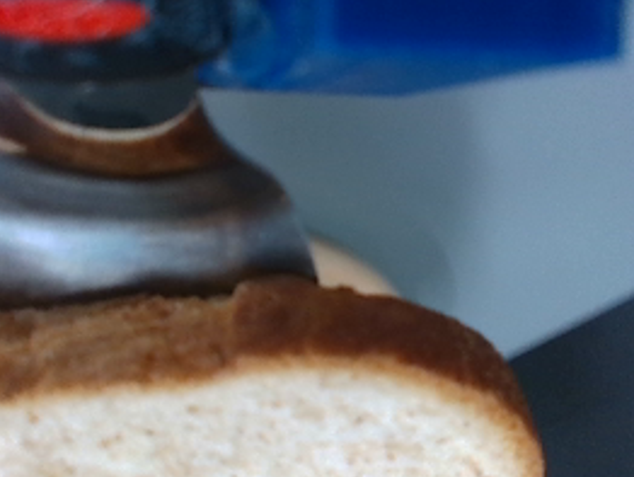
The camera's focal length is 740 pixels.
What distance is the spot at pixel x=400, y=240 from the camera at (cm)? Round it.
approx. 21 centimetres

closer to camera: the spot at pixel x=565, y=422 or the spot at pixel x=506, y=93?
the spot at pixel x=506, y=93

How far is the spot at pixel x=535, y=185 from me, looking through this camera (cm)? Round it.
approx. 20 centimetres

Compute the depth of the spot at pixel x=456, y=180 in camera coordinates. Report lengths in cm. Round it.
approx. 20 centimetres

